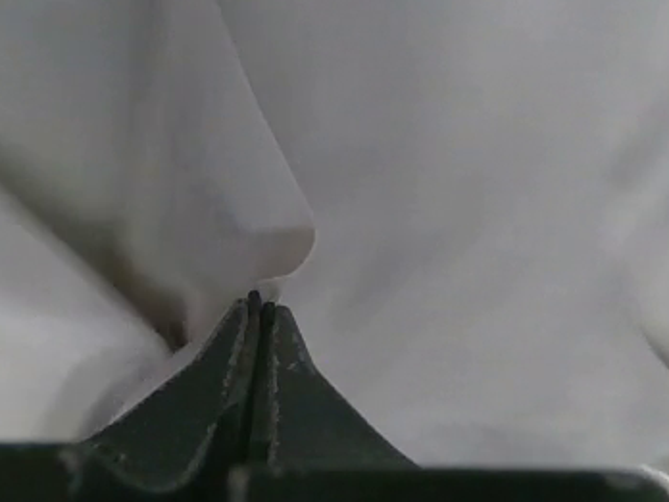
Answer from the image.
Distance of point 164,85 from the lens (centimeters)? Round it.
Approximately 13cm
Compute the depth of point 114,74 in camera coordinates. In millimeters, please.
Approximately 137mm
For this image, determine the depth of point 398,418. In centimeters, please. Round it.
Approximately 20cm
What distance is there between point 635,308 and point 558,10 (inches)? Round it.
Approximately 4in
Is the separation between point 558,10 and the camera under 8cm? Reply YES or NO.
NO
